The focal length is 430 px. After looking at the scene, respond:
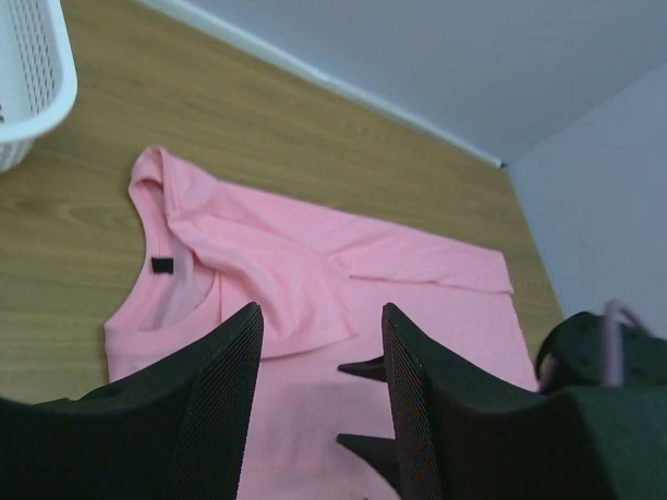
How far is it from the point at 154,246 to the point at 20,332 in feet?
0.399

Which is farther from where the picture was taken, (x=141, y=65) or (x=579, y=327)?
(x=141, y=65)

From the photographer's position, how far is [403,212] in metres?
0.658

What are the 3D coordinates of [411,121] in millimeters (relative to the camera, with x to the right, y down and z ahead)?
(152, -251, 835)

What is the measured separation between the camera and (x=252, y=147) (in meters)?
0.524

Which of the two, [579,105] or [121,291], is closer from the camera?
[121,291]

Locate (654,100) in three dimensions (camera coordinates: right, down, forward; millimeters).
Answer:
(607, -282, 798)

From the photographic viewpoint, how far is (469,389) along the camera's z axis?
2.91 inches

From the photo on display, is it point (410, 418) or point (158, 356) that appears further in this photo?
point (158, 356)

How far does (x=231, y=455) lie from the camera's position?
0.342 feet

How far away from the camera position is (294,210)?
0.514 meters

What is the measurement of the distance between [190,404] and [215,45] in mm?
590

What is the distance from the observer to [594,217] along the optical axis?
84.4cm

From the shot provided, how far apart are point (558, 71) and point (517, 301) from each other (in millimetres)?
436

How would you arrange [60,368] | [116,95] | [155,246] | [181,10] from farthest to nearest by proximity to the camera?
[181,10], [116,95], [155,246], [60,368]

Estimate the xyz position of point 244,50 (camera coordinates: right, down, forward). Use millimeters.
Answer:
(-125, -281, 606)

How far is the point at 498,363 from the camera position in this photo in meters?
0.627

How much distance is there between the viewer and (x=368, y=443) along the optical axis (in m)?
0.374

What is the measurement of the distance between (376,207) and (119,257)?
1.188 ft

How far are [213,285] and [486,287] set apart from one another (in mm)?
473

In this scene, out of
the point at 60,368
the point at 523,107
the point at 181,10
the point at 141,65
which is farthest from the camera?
the point at 523,107

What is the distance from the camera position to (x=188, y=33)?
21.53 inches

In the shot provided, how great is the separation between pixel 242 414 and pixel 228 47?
0.579 metres
